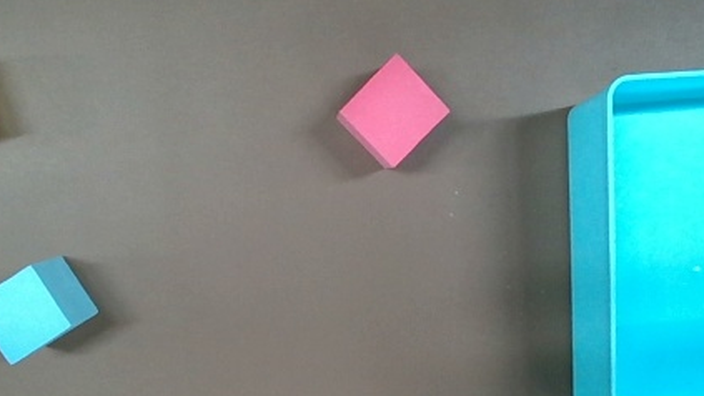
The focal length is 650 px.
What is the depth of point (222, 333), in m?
0.561
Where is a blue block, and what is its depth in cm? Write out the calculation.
Pixel: (44, 301)
Edge pixels: (13, 275), (53, 340)
Span in the image = √((53 − 13)² + (340 − 275)²) = 76 px
Physical span ≈ 5.8 cm
Depth = focal length × physical span ÷ span in the image = 650 × 5.8 ÷ 76 = 49.6 cm
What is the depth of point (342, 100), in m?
0.531
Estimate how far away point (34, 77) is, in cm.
52.4
